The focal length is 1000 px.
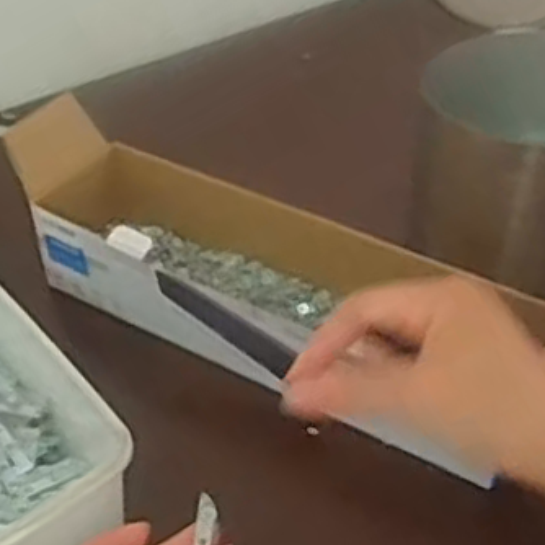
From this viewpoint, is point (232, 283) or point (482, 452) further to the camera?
point (232, 283)

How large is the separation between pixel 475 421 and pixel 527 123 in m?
0.37

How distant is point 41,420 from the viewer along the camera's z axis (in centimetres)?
56.5

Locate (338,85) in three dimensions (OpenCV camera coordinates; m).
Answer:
(0.060, -0.169, 0.928)

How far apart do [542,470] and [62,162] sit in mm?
395

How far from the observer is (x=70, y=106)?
2.224 ft

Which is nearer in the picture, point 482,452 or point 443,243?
point 482,452

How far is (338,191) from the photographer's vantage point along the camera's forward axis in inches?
37.68

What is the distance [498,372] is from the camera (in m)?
0.41

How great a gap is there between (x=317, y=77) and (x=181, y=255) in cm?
30.3

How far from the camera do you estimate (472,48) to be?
2.326ft

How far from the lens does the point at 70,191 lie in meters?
0.67

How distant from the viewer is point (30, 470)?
20.79 inches

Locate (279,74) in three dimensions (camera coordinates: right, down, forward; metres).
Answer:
(0.006, -0.179, 0.928)

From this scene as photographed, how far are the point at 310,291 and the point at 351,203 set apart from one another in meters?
0.32

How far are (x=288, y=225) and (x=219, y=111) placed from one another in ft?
1.03

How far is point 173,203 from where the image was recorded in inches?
27.70

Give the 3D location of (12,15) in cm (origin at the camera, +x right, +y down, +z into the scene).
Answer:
(-22.1, -21.7, 86.6)

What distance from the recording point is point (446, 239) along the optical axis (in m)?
0.67

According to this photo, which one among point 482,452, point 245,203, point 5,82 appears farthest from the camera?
point 5,82

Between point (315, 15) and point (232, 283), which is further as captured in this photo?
point (315, 15)

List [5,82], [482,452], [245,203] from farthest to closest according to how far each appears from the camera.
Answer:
[5,82] → [245,203] → [482,452]

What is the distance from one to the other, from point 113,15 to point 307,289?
0.40 metres
